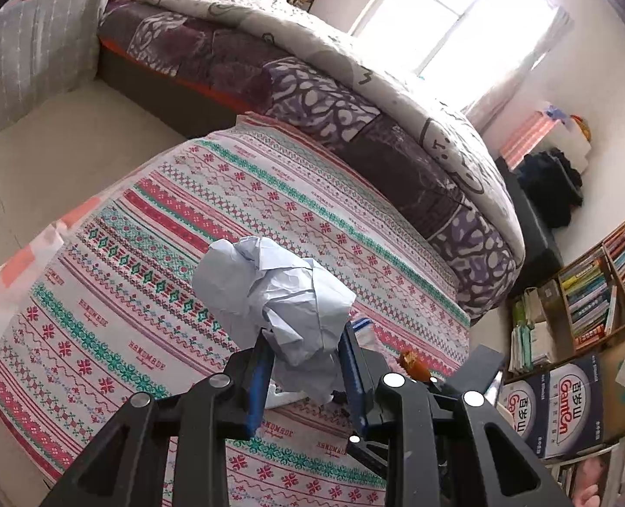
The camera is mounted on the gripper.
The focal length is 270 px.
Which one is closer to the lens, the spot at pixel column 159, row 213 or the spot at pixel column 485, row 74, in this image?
the spot at pixel column 159, row 213

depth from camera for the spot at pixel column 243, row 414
0.065 m

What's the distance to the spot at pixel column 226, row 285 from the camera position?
0.121 m

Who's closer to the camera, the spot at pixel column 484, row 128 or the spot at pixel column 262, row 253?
the spot at pixel column 262, row 253

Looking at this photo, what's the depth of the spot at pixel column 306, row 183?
0.408 m

